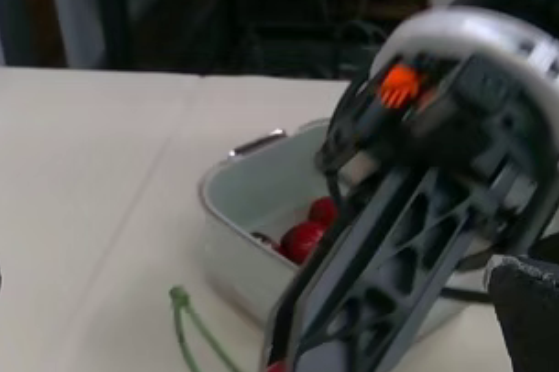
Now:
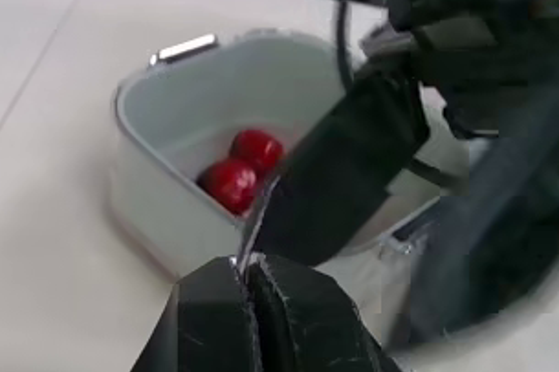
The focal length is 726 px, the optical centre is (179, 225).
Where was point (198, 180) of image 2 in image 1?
[280, 244]
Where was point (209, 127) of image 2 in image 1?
[291, 203]
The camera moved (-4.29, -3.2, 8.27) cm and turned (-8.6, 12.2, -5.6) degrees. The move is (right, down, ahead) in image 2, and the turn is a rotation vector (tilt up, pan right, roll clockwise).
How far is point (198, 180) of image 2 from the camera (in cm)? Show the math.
Same point in image 1: (280, 244)
Lens distortion: small
Corrected for the turn = (280, 244) rotated by (8.6, -12.2, 5.6) degrees = (128, 137)
Disparity in x = 128 - 198 = -70 px
Pixels from centre = 128 - 179 = -51 px
Depth = (focal length * move right - pixels from centre * move ahead) / disparity = (726 * (-4.29) - (-51) * 8.27) / (-70) = (-3114.54 - (-421.77)) / (-70) = -2692.77 / (-70) = 38.5 cm
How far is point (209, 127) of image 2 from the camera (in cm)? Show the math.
Same point in image 1: (291, 203)
Lens distortion: small
Corrected for the turn = (291, 203) rotated by (8.6, -12.2, 5.6) degrees = (143, 97)
Disparity in x = 143 - 209 = -66 px
Pixels from centre = 143 - 179 = -36 px
Depth = (focal length * move right - pixels from centre * move ahead) / disparity = (726 * (-4.29) - (-36) * 8.27) / (-66) = (-3114.54 - (-297.72)) / (-66) = -2816.82 / (-66) = 42.7 cm
